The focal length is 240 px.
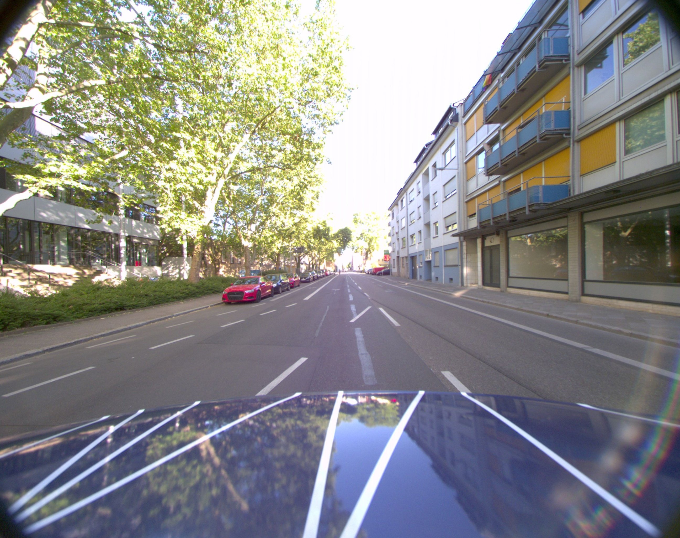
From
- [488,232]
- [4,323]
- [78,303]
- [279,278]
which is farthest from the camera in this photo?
[279,278]

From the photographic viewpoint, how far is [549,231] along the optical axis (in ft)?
33.4

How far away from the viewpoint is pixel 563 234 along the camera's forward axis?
11043mm

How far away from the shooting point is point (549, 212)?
909 cm

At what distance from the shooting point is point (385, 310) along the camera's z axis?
31.4ft

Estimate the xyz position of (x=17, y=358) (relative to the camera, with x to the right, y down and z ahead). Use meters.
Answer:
(-6.89, 1.86, 5.09)

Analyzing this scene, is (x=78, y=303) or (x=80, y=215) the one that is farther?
(x=80, y=215)

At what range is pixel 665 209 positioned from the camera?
650 centimetres

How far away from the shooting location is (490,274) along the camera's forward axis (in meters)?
14.3

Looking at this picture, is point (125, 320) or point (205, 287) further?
point (205, 287)

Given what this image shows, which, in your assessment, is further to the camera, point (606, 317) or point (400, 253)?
point (400, 253)

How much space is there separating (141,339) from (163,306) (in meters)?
5.58

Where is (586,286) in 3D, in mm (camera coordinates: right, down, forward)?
(8905, 551, 8667)

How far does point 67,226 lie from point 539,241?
32.5 meters

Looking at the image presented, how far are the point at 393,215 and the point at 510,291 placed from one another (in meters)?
32.3

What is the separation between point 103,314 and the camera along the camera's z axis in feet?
28.6

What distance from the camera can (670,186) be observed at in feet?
20.6

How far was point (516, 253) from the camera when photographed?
1277 cm

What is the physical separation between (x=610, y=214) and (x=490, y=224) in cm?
421

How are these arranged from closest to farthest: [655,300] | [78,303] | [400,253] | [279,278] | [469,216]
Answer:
1. [655,300]
2. [78,303]
3. [469,216]
4. [279,278]
5. [400,253]

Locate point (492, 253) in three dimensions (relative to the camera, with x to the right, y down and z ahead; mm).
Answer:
(9021, -1076, 14221)

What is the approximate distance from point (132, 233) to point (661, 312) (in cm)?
3524

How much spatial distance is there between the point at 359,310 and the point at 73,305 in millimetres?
10002
